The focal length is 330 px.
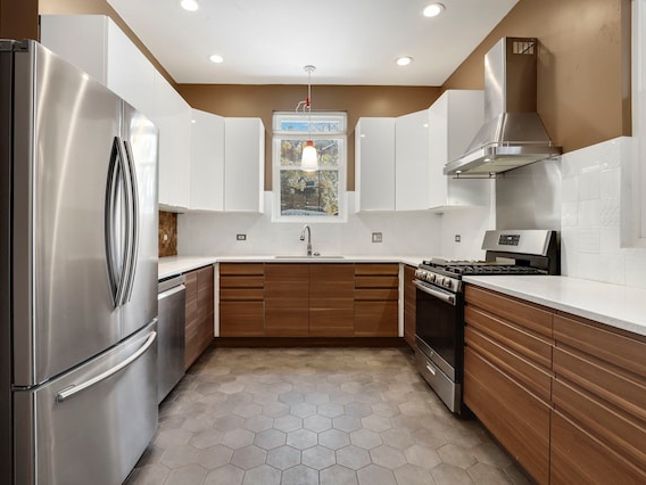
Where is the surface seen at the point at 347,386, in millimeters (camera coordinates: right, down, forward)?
(178, 1086, 2517)

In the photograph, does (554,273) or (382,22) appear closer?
(554,273)

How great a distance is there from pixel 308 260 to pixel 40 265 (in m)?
2.40

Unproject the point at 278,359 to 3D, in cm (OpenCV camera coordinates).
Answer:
(-42, 107, 303)

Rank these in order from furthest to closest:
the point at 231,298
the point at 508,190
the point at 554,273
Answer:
the point at 231,298 → the point at 508,190 → the point at 554,273

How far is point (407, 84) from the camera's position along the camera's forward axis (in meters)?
3.87

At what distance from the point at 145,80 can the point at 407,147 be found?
2.41 metres

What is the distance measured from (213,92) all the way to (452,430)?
12.7 ft

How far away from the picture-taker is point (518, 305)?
1550mm

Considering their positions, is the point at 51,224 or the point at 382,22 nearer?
the point at 51,224

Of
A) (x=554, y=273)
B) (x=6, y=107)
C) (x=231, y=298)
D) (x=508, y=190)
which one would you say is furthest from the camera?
(x=231, y=298)

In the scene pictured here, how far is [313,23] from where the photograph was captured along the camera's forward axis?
267cm

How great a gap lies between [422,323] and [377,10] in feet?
7.94

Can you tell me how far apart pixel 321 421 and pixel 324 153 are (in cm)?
295

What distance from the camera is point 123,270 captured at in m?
1.37

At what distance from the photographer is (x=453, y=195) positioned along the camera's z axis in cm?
302

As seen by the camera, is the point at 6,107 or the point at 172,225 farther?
the point at 172,225

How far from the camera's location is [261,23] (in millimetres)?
2660

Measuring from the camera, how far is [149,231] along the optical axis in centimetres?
167

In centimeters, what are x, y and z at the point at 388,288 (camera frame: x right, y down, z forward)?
(64, 46, 333)

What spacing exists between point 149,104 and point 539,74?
2.71m

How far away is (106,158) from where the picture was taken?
1286mm

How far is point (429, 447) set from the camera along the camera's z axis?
5.99 feet
